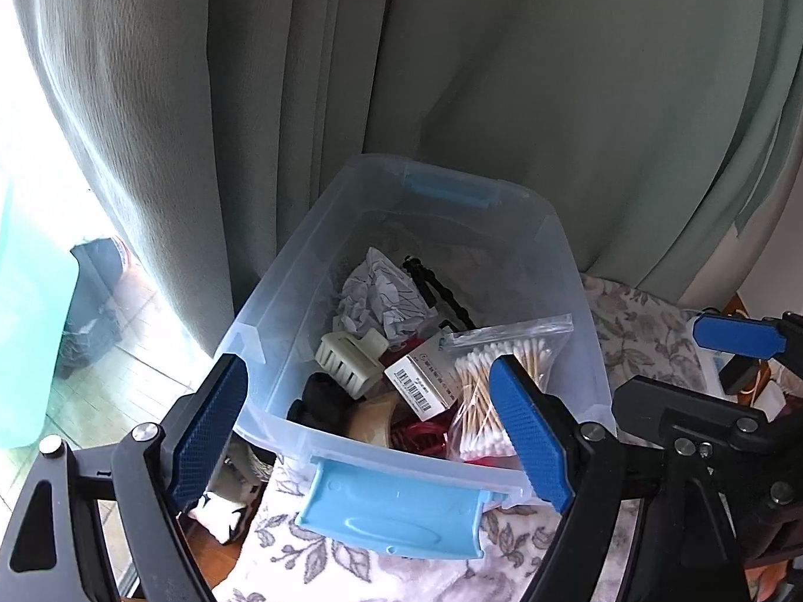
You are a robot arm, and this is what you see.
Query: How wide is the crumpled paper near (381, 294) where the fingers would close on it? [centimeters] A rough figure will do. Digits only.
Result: 7
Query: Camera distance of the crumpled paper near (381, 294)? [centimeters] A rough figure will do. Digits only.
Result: 28
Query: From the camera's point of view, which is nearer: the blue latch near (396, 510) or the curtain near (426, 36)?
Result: blue latch
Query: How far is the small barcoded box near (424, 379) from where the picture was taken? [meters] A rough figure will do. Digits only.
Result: 0.21
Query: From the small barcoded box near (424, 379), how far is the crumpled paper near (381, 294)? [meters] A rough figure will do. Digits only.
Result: 0.09
